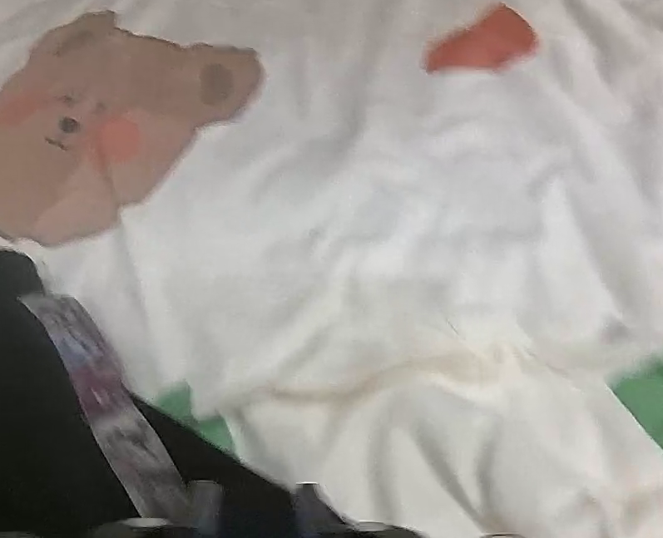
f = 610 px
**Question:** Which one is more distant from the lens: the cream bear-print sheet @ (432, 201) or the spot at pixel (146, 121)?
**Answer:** The spot at pixel (146, 121).

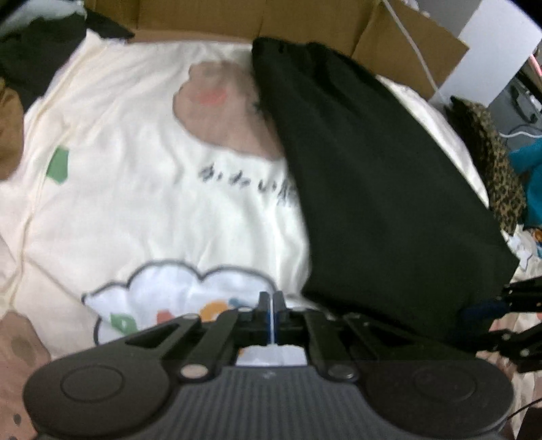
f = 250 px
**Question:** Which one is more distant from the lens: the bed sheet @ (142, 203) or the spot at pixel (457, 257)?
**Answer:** The spot at pixel (457, 257).

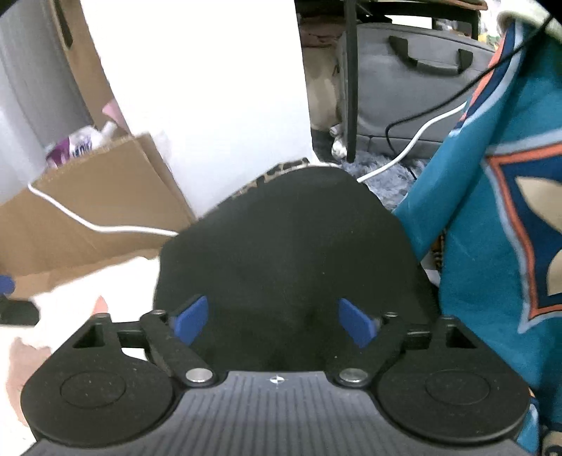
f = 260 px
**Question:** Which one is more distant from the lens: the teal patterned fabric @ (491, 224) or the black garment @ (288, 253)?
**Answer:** The black garment.

